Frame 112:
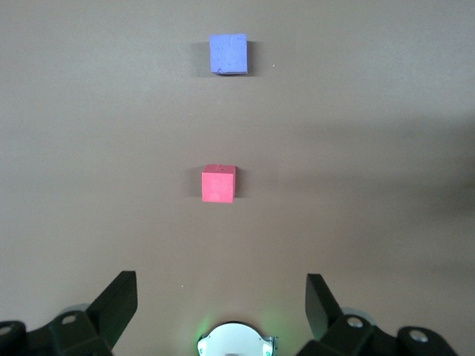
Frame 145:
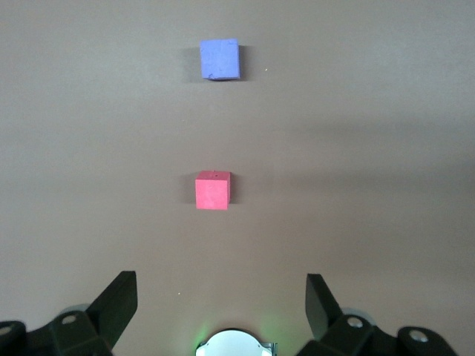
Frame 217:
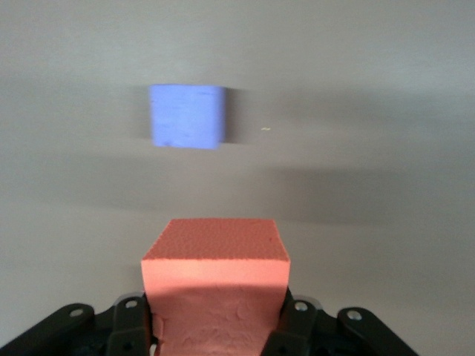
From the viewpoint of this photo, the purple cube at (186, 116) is 10.5 inches away.
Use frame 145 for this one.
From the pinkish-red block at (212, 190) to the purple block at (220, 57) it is 9.1 inches.
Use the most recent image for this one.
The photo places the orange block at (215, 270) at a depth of 4.6 inches.
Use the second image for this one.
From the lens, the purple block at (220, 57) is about 18.5 inches away.
